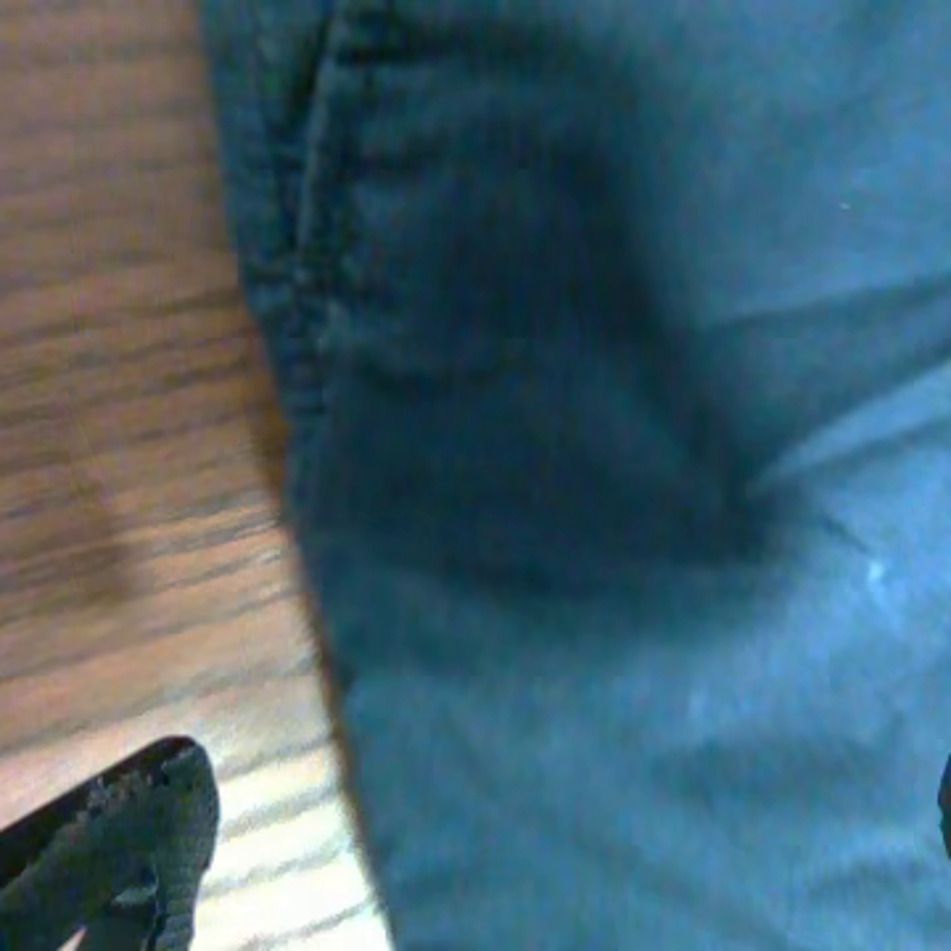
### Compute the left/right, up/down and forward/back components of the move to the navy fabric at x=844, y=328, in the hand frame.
Right: 1.7 inches, up: 1.3 inches, forward: 2.5 inches.

